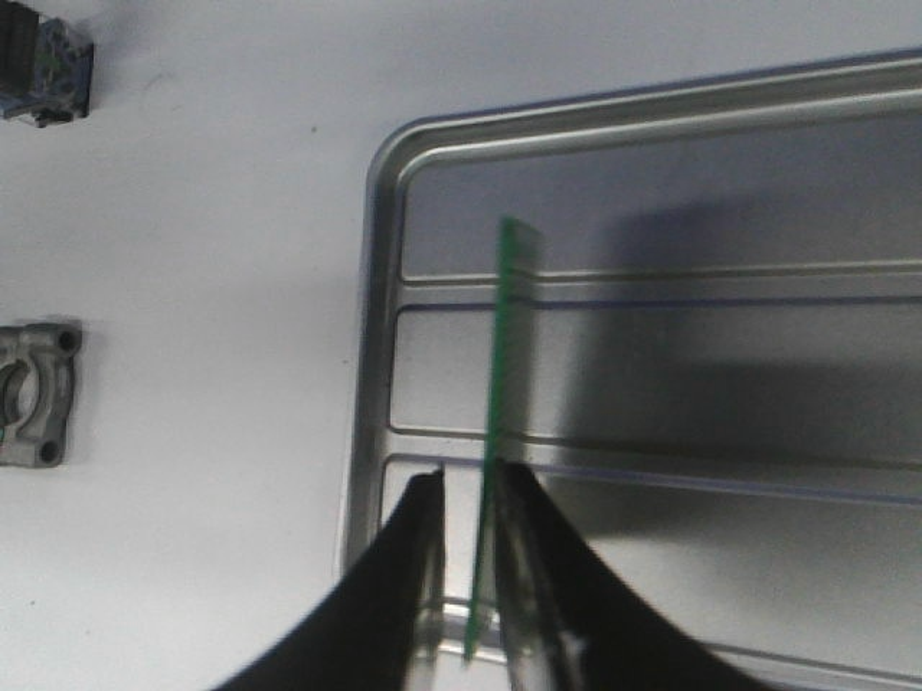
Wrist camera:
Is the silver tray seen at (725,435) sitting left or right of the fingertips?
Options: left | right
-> right
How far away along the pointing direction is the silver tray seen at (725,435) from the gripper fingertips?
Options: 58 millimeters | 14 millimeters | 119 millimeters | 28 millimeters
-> 58 millimeters
